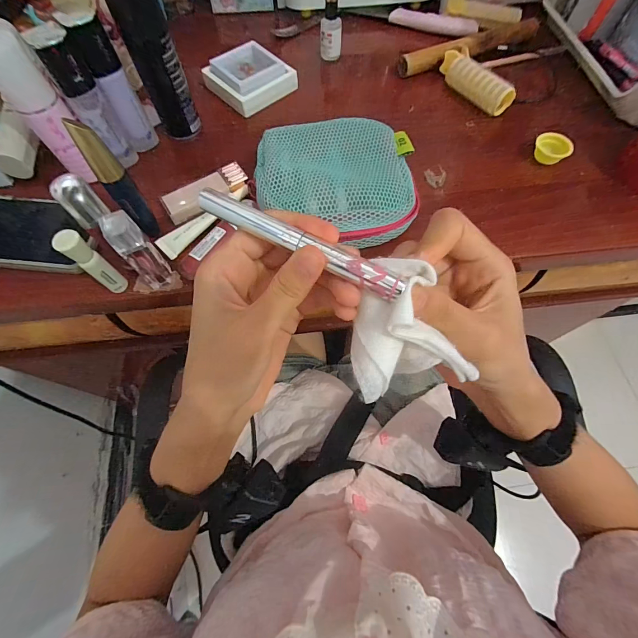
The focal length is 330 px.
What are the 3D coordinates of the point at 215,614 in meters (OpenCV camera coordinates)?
(-0.070, 0.200, 0.220)

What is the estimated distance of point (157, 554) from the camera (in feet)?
0.793

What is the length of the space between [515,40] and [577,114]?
0.146m

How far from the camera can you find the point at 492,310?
175 mm

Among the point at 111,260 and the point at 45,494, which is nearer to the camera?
the point at 111,260

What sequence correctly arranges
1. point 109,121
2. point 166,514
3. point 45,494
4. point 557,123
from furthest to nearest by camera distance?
point 45,494, point 557,123, point 109,121, point 166,514

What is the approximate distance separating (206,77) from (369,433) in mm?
491

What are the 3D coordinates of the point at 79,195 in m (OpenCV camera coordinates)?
(-0.177, -0.091, 0.240)

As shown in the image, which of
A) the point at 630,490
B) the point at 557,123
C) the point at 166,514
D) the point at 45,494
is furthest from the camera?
the point at 45,494

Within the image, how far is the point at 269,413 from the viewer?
437 millimetres

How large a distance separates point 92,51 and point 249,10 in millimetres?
328

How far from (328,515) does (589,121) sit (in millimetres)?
539

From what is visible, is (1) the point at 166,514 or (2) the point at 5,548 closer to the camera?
(1) the point at 166,514

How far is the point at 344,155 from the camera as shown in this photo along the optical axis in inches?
12.77

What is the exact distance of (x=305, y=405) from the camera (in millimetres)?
441

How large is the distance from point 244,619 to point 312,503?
5.23 inches

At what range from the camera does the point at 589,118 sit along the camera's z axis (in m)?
0.401

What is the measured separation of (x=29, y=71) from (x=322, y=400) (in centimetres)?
43.9

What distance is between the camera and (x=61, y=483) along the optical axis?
2.274 ft

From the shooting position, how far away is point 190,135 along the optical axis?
0.387m

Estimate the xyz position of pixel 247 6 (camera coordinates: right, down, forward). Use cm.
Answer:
(-10.8, -47.3, 49.3)

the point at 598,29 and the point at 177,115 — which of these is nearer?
the point at 177,115

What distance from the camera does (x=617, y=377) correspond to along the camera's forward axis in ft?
3.546
